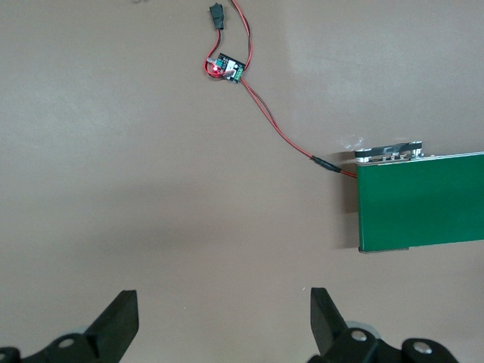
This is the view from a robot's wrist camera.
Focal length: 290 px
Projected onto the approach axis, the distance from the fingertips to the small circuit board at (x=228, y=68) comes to 36.1 centimetres.
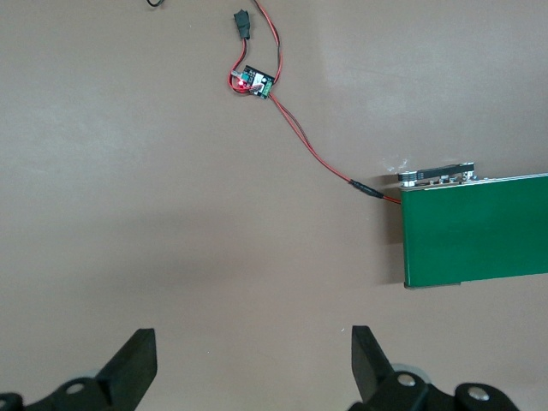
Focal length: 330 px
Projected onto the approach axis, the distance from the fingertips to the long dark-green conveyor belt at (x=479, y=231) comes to 32.1 centimetres.
